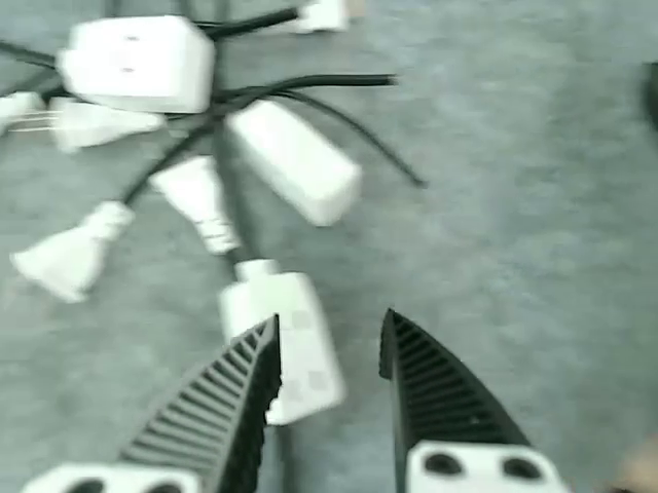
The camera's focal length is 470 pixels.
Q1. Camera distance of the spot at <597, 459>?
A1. It's 7.2 inches away.

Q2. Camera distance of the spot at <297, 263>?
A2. It's 6.9 inches away.

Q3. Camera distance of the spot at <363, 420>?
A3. It's 6.9 inches away.

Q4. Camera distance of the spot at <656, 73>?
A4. It's 7.7 inches away.

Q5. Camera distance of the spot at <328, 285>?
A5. It's 6.9 inches away.

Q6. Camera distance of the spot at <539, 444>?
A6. It's 7.1 inches away.

